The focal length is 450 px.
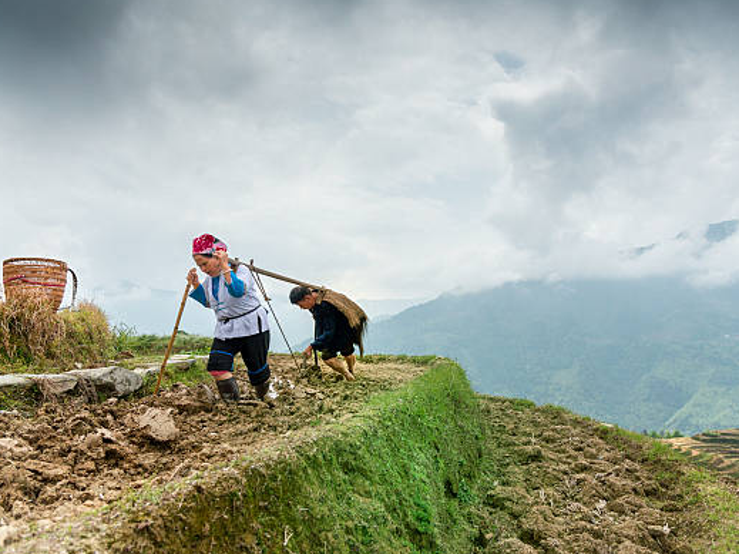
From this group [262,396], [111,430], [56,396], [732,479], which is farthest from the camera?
[732,479]

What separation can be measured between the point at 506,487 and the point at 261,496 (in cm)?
417

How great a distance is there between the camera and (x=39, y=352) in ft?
19.6

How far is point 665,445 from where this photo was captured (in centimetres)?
773

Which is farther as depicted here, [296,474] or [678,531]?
[678,531]

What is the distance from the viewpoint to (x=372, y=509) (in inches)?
130

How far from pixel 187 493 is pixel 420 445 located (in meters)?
2.99

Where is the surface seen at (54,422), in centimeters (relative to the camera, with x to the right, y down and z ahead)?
(-264, 123, 383)

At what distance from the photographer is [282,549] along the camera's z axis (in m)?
2.55

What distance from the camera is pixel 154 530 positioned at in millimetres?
2120

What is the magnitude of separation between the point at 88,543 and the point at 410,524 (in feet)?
8.26

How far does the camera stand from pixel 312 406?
476cm

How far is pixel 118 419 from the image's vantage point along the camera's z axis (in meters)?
4.06

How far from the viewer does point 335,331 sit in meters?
6.79

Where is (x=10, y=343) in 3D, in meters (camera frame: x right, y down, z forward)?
(-4.62, 0.87, 5.86)

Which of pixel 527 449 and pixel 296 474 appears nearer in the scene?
pixel 296 474

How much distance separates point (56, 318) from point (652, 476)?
867 centimetres

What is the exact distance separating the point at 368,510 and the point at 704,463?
7.11 meters

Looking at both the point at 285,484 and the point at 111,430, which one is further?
the point at 111,430

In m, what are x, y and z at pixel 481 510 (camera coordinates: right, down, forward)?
(1.28, 2.66, 5.17)

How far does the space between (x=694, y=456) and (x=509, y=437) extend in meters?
3.06

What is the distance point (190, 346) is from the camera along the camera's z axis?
11.7m

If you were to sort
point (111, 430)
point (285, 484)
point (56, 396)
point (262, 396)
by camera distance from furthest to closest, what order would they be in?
1. point (262, 396)
2. point (56, 396)
3. point (111, 430)
4. point (285, 484)
